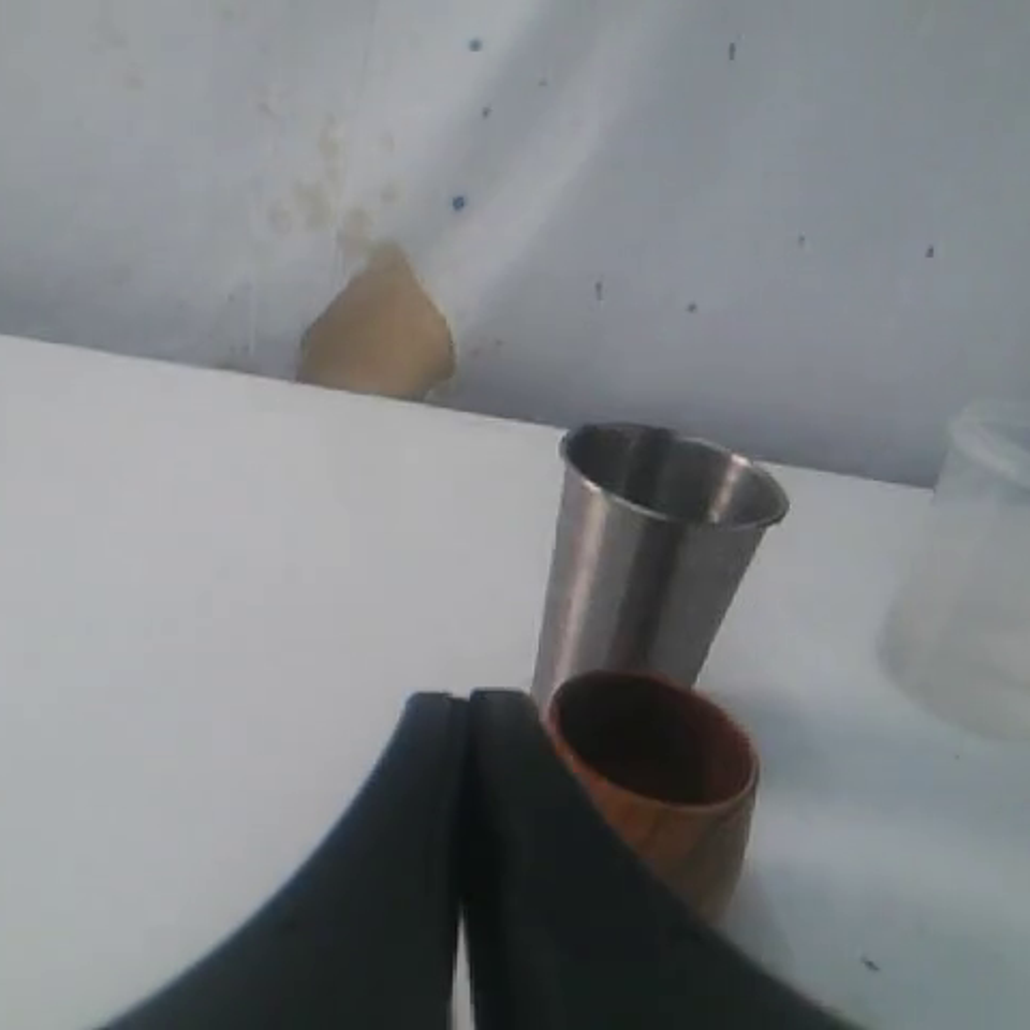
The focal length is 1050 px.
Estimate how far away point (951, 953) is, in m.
0.373
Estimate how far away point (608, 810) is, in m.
0.307
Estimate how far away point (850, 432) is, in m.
0.816
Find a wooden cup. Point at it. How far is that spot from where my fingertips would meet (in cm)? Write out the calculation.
Where the fingertips would meet: at (464, 750), depth ≈ 12.0 cm
Wooden cup: at (664, 762), depth ≈ 36.9 cm
Forward = object depth - fingertip depth = 36.9 - 12.0 = 24.9 cm
Right of the fingertips ≈ 7.3 cm
Down from the fingertips ≈ 7.1 cm
Distance = √(forward² + right² + down²) = √(24.9² + 7.3² + 7.1²) = 26.9 cm
